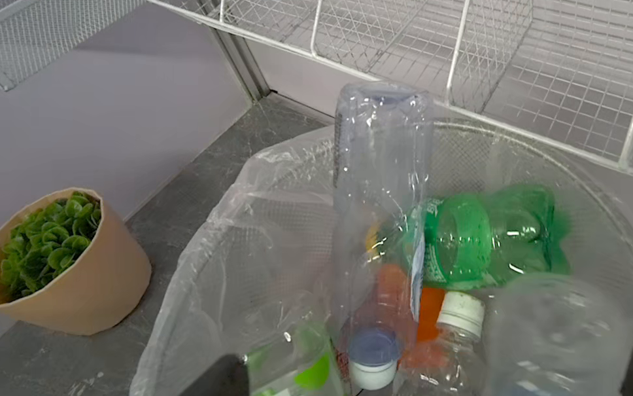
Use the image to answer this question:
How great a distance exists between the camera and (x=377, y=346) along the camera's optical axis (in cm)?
28.7

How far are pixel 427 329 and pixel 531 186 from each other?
116 millimetres

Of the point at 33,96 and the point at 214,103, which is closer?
the point at 33,96

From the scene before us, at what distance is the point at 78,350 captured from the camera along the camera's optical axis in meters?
0.66

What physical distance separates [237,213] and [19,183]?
1.675 feet

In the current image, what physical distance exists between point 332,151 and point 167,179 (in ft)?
1.91

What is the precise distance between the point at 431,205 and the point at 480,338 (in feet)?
0.30

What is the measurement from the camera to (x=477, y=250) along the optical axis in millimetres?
273

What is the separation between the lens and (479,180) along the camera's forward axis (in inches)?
11.59

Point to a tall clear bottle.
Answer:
(378,192)

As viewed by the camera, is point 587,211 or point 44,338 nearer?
point 587,211

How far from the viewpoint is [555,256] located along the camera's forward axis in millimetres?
244

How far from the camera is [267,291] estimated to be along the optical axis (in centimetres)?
32.7

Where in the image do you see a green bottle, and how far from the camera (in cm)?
(486, 233), 27.0 cm

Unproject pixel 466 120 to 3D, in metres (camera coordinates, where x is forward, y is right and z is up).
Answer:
(0.276, 0.100, 0.047)

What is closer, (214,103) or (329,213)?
(329,213)

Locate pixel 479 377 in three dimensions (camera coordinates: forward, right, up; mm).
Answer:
(285, 107, -108)

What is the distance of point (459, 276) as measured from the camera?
0.28 m

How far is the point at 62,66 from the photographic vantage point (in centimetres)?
66.5
